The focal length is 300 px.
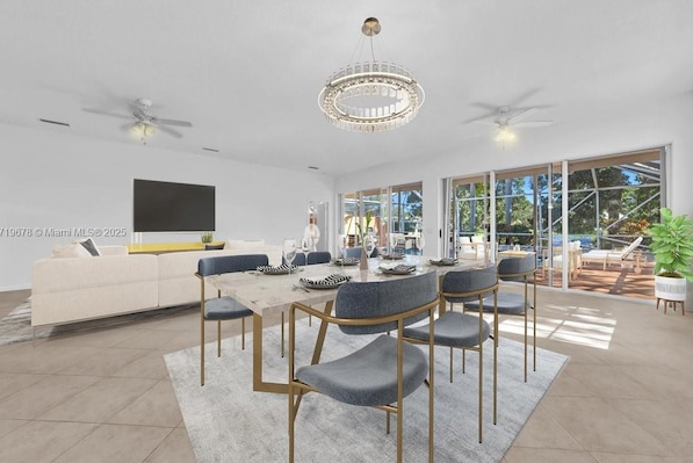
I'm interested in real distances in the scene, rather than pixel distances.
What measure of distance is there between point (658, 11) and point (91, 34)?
4587mm

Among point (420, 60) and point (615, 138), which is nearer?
point (420, 60)

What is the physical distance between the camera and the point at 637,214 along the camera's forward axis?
15.2 ft

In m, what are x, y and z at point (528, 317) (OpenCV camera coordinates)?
(2.03, 0.96, 3.34)

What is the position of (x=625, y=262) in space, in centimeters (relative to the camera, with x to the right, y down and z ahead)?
(478, 54, 514)

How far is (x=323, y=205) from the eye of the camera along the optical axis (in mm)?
9355

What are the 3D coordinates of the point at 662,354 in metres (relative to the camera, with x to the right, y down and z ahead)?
(2.53, 0.99, 2.39)

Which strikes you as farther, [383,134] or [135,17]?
[383,134]

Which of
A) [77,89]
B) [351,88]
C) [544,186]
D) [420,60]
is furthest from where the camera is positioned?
[544,186]

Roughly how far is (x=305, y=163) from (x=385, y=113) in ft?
17.2

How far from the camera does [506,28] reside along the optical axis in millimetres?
2506

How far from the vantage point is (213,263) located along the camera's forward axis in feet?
6.93

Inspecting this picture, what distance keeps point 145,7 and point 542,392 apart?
12.7ft

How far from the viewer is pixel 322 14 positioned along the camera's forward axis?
235cm

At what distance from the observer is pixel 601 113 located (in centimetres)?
435

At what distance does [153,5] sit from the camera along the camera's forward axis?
230 centimetres

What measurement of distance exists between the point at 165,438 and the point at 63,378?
1.17m

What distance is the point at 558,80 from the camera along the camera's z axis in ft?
11.1

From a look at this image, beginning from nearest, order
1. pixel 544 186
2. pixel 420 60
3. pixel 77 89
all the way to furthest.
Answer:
pixel 420 60 < pixel 77 89 < pixel 544 186

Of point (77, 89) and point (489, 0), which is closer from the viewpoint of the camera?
point (489, 0)

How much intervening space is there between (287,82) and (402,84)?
5.98 feet

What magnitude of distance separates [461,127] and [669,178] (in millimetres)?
2749

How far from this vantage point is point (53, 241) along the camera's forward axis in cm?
541
